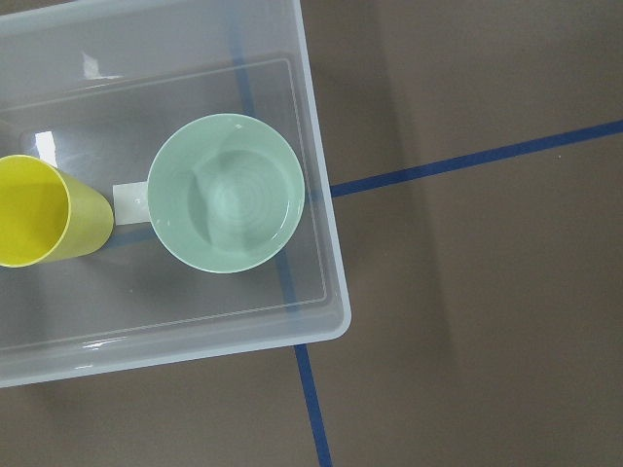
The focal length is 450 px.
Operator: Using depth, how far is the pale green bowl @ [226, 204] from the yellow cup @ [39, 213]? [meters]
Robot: 0.152 meters
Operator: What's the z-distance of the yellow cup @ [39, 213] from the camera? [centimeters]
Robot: 37.1 centimeters
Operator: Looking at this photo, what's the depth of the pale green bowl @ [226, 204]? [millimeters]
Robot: 381 millimeters
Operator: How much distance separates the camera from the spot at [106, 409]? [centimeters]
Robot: 37.6 centimeters
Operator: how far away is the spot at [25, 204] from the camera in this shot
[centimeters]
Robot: 35.7 centimeters
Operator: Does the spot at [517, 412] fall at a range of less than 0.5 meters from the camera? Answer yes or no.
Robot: Yes
